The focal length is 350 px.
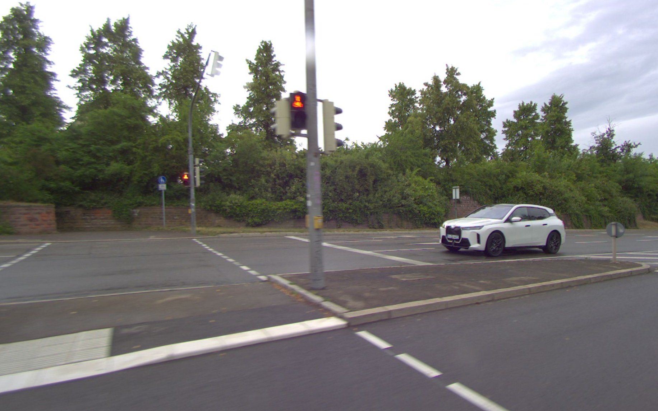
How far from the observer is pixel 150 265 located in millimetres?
7991

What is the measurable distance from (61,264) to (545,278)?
1025cm

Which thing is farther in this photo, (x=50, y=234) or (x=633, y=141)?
(x=633, y=141)

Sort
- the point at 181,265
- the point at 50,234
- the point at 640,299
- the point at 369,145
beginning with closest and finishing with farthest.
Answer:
the point at 640,299
the point at 181,265
the point at 50,234
the point at 369,145

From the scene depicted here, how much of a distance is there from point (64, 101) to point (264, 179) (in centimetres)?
2246

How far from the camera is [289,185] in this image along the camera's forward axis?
21.6 meters

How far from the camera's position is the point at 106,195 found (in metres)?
20.4

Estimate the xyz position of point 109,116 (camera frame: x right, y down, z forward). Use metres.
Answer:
(-12.96, -5.06, 21.15)

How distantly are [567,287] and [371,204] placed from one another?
1587cm

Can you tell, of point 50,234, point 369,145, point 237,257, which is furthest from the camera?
point 369,145

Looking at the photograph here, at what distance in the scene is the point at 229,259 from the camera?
9.15 meters

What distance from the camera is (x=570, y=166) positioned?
3357 centimetres

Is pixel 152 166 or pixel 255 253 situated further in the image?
pixel 152 166

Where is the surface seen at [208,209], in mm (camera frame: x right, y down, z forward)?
(-7018, 201, 20731)

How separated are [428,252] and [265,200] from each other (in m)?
12.1

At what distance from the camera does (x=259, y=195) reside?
21.2 meters

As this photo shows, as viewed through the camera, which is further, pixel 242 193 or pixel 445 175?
pixel 445 175

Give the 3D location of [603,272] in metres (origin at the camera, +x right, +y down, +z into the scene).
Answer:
(6.05, 1.43, 7.68)

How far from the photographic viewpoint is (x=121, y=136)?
69.7 feet

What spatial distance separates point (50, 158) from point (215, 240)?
1091cm

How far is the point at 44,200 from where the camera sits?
1669 cm

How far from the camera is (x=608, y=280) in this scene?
7237 millimetres

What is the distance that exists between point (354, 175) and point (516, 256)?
13718mm
